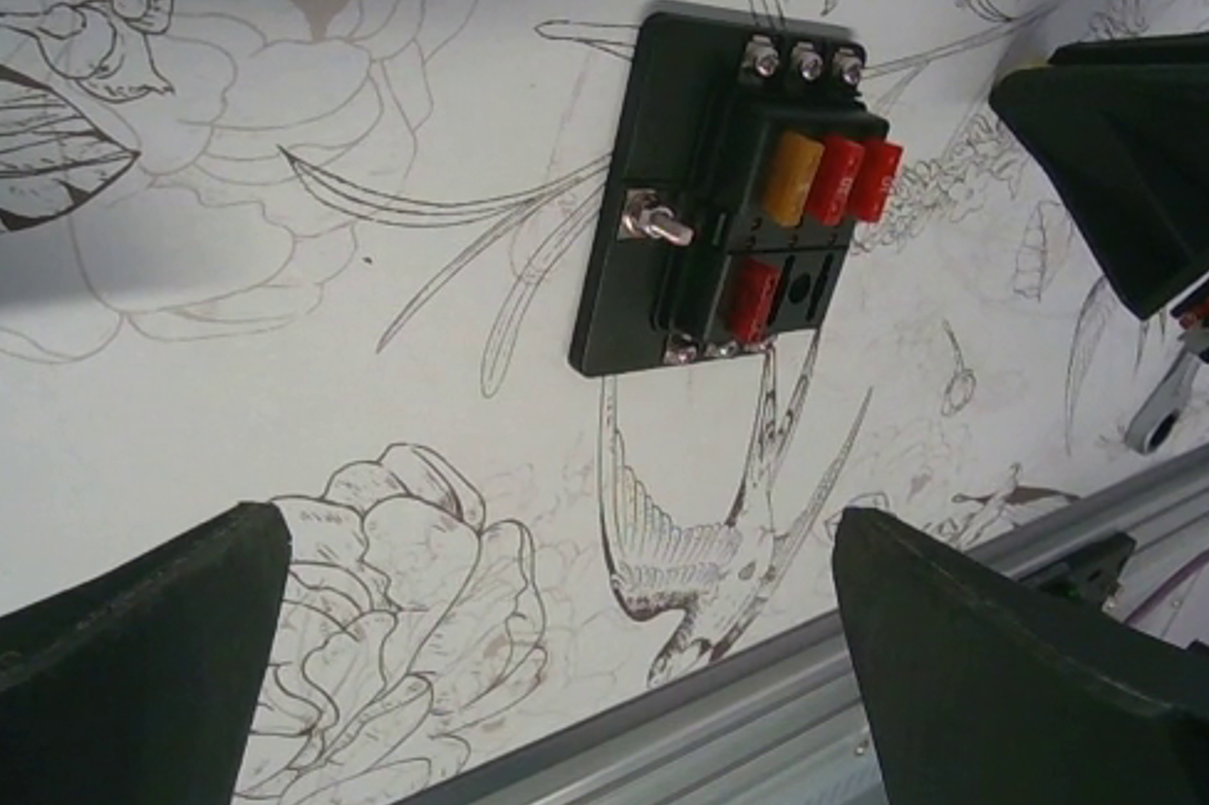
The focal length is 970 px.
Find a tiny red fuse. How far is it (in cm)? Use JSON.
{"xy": [880, 157], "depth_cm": 22.7}
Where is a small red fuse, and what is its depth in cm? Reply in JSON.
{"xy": [754, 281], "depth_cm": 22.6}
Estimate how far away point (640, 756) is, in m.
0.364
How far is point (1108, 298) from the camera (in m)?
0.408
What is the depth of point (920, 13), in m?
0.252
